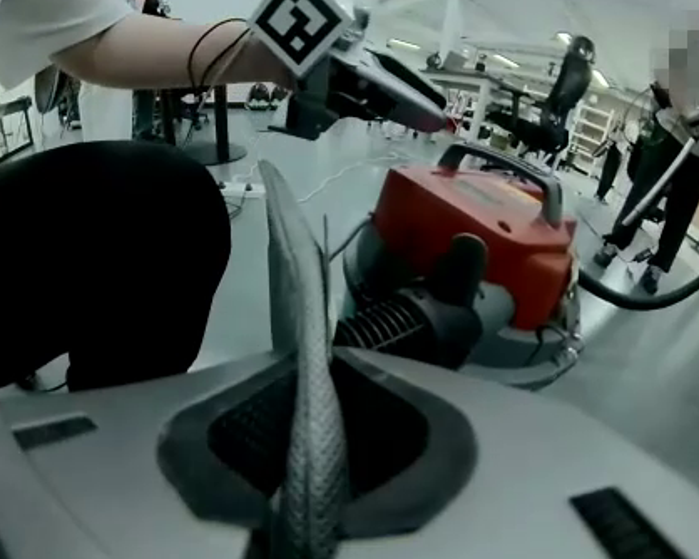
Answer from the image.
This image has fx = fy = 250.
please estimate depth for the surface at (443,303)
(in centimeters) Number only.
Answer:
13.0
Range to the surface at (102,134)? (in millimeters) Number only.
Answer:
709
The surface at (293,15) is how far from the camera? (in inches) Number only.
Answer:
4.7
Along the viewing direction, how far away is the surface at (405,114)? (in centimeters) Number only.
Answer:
19.3
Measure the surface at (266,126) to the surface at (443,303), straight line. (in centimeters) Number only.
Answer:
278.9
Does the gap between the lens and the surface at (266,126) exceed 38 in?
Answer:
Yes.
